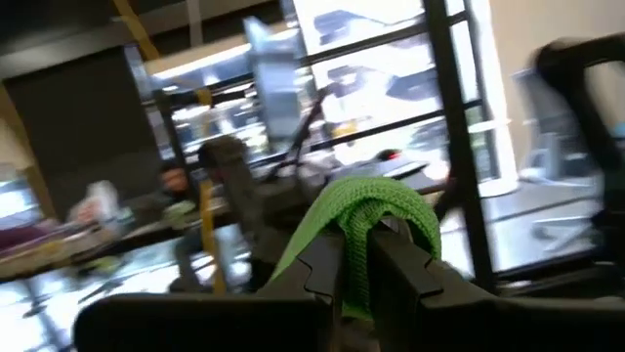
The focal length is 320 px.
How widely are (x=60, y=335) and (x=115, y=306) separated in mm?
3453

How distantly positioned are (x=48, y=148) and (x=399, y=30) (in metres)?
3.666

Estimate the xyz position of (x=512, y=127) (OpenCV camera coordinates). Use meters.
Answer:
(1.867, -0.490, 2.971)

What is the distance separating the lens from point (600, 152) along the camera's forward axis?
50.5 cm

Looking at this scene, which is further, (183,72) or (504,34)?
(183,72)

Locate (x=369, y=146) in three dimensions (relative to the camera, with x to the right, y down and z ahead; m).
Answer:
(0.580, -0.355, 3.390)

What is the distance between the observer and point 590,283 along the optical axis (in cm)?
51.5

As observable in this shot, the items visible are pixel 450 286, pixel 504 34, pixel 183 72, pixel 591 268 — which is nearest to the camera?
pixel 450 286

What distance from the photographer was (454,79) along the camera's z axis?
1.512 feet

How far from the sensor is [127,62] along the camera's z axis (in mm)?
3042

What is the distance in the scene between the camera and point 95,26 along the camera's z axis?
297.6 cm

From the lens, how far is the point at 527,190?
9.424 ft

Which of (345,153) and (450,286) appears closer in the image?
(450,286)

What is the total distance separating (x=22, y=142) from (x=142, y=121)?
1.129 metres

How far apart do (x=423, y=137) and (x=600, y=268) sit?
9.826ft

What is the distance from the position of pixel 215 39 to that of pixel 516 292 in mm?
3306

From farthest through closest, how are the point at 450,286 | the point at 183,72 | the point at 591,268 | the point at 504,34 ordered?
the point at 183,72
the point at 504,34
the point at 591,268
the point at 450,286

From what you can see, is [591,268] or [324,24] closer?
[591,268]

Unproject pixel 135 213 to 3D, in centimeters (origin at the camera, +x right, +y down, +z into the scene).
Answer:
(-119.0, 22.6, 206.9)

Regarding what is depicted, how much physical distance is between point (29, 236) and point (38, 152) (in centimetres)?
146.8

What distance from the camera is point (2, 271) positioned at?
1831 mm

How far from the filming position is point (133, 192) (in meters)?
3.147

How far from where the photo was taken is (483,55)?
2.961 metres
